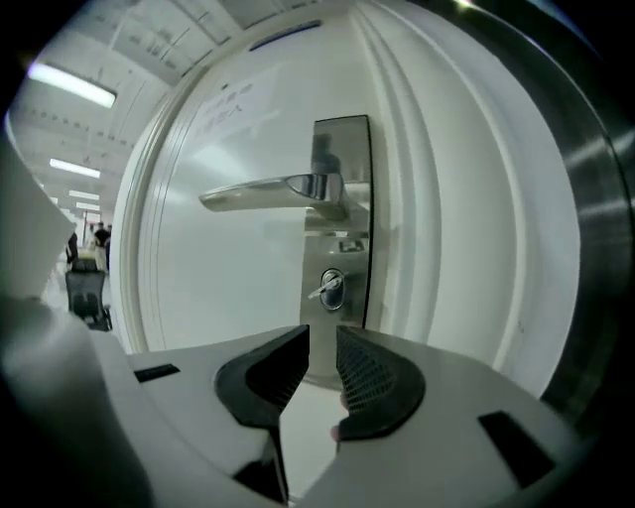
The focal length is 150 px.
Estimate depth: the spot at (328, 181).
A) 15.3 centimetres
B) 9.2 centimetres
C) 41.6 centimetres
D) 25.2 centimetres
B) 9.2 centimetres

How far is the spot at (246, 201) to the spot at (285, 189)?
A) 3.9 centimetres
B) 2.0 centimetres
A) 3.9 centimetres

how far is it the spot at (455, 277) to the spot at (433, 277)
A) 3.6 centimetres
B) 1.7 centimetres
B) 1.7 centimetres

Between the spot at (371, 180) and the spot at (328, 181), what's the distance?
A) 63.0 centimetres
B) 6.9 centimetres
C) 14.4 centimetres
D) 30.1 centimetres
B) 6.9 centimetres

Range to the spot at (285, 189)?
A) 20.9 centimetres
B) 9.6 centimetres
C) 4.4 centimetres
B) 9.6 centimetres

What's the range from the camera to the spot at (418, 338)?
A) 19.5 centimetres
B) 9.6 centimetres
B) 9.6 centimetres

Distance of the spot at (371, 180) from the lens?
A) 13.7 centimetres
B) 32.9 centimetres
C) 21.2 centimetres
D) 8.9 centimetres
A) 13.7 centimetres

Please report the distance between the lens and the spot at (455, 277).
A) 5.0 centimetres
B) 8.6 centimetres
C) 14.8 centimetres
B) 8.6 centimetres

